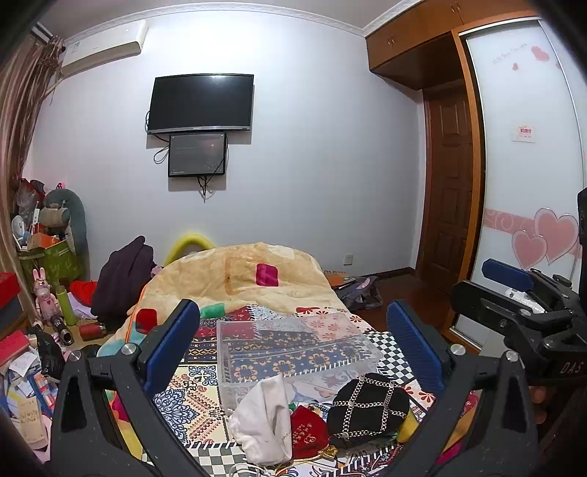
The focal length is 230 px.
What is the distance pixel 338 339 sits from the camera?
44.5 centimetres

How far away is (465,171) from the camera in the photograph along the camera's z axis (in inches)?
59.02

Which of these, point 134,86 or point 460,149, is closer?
point 134,86

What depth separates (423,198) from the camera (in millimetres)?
2056

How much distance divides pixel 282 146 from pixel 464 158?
159.1 cm

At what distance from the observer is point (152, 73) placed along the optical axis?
109.1 centimetres

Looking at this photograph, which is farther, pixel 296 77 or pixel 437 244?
pixel 437 244

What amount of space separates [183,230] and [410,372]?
5.062 feet

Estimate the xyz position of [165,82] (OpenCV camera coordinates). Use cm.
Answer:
(-88.7, -106.7, 109.5)

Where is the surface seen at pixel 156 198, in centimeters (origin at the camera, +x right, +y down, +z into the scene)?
(-95.9, -26.8, 134.8)

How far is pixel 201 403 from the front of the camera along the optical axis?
0.257 metres

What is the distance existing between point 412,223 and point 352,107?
1321mm

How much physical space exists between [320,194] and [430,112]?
1.538 metres

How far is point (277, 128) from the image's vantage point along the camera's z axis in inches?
59.61

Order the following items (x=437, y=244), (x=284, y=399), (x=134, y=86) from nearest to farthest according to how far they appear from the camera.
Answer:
1. (x=284, y=399)
2. (x=134, y=86)
3. (x=437, y=244)

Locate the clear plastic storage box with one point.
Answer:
(293, 349)

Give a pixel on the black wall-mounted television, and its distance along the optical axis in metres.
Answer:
(200, 103), 1.226 metres

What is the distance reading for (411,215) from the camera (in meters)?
2.125

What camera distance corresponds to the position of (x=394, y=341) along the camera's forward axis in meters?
0.450

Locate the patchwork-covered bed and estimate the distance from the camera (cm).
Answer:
(206,388), 29.0 cm
